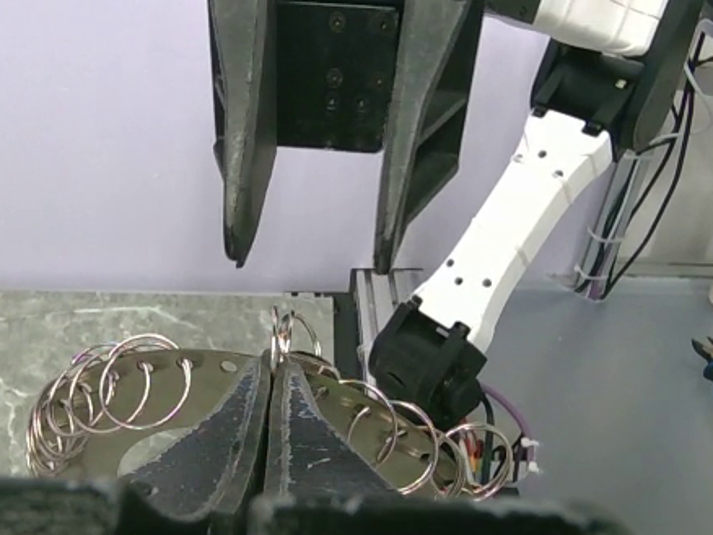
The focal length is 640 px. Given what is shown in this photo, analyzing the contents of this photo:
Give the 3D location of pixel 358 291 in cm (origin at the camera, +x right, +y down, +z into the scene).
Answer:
(0.2, 3.1, 80.4)

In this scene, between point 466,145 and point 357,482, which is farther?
point 466,145

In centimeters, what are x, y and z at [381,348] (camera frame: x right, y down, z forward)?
(2.0, 6.7, 52.3)

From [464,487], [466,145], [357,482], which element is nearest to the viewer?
[357,482]

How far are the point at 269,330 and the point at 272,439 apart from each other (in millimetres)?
643

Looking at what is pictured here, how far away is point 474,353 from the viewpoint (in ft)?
1.66

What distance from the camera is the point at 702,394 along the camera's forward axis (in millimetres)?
686

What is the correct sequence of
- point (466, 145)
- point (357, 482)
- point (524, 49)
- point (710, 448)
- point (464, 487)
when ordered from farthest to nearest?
point (466, 145) > point (524, 49) > point (710, 448) > point (464, 487) > point (357, 482)

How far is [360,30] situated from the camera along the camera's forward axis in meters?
0.21

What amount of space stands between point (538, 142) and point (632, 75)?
0.257 feet

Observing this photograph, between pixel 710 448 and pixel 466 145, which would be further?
pixel 466 145

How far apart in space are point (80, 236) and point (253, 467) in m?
0.78

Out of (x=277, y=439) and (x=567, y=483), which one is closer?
(x=277, y=439)

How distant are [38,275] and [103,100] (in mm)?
270

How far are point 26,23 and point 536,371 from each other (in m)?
0.65

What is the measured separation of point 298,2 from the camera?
202mm

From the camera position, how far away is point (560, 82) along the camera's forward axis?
0.51 meters

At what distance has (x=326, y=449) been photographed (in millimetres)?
91

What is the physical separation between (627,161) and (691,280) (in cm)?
21.3

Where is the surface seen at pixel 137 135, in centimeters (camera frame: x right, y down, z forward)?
(-25.2, -15.1, 72.0)

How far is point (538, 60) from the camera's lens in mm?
712

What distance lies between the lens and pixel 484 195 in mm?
796

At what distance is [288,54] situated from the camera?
0.692 feet
